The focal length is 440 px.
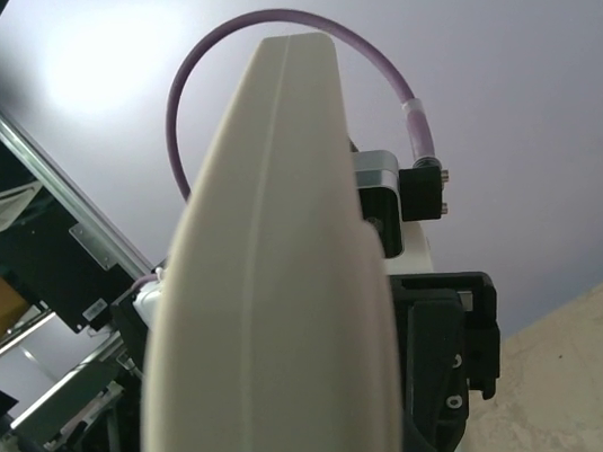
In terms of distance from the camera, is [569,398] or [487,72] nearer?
[569,398]

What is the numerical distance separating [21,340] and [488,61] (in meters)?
4.207

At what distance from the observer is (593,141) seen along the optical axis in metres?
0.619

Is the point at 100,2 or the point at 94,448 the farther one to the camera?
the point at 94,448

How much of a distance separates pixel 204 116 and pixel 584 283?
0.665 metres

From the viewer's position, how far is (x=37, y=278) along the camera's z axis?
0.835 m

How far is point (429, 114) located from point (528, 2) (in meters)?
0.189

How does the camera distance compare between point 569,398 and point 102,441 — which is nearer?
point 569,398

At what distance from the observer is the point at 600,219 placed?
650mm

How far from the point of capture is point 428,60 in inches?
24.73

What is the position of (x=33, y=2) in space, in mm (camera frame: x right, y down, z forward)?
(-435, -362, 714)

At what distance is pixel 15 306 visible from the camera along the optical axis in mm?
3892

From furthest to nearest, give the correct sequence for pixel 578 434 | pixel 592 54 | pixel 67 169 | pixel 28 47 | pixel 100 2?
pixel 67 169, pixel 28 47, pixel 100 2, pixel 592 54, pixel 578 434

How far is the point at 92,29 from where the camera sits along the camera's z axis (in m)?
0.711

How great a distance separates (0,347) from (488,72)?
428.0 centimetres

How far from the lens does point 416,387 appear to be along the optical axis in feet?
0.515

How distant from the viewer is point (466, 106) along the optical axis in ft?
2.097

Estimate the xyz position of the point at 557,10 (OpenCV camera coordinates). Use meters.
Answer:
(0.342, -0.287, 0.576)

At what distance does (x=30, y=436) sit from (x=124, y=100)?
0.647 m

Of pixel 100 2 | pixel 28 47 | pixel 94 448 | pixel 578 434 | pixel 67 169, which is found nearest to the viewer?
pixel 578 434

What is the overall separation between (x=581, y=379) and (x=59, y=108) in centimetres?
89.3

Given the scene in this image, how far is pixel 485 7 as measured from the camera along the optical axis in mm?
592

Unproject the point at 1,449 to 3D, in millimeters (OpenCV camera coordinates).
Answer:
(-1788, 1331, 2637)
